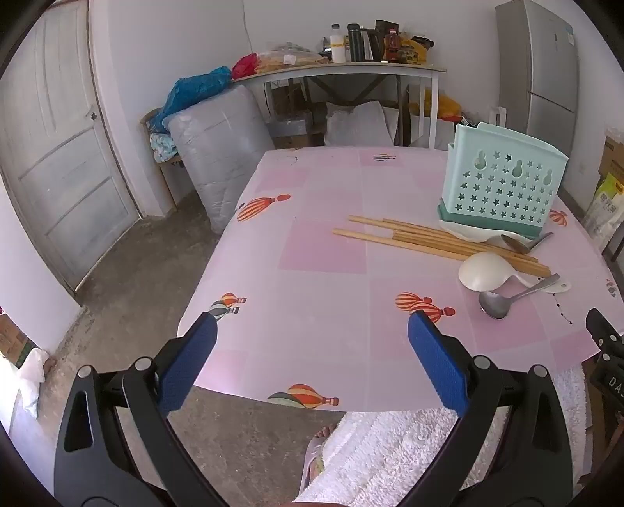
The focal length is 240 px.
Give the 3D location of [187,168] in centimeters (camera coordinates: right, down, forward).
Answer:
(-59.4, -37.7, 97.2)

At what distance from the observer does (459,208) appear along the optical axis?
0.901 ft

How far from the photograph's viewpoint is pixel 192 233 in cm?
119.3

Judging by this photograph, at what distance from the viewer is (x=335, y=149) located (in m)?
0.548

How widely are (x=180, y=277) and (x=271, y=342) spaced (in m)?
0.949

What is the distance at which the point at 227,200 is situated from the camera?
1065 mm

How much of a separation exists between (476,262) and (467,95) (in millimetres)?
2328

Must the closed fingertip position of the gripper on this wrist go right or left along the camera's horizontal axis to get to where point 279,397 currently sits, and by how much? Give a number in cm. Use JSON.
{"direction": "left", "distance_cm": 2.6}

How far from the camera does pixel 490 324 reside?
177mm

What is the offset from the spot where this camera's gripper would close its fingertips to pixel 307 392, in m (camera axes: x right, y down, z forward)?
(-0.004, 0.075, 0.029)

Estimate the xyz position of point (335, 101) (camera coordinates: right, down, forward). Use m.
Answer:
(0.181, -1.232, 1.743)

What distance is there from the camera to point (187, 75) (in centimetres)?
124.1

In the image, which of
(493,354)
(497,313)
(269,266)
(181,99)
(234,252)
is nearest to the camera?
(493,354)

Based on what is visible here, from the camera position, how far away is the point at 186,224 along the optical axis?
1278mm

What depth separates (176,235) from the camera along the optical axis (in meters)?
1.206

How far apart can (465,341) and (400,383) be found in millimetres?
73

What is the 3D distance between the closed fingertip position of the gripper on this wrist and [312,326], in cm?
8.4

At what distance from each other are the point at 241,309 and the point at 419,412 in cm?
19.1

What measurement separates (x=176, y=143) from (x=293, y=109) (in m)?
1.083

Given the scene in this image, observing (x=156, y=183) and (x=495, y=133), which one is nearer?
(x=495, y=133)

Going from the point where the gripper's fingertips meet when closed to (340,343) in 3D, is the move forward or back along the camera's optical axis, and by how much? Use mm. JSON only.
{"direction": "forward", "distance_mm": 60}

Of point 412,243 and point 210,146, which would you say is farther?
point 210,146

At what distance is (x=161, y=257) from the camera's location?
42.41 inches

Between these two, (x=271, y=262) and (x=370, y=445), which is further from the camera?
(x=271, y=262)

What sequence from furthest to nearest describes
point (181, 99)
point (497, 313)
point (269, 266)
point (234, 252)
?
1. point (181, 99)
2. point (234, 252)
3. point (269, 266)
4. point (497, 313)

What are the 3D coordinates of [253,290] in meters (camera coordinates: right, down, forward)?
(-0.064, 0.044, 0.245)

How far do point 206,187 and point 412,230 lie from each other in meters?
0.991
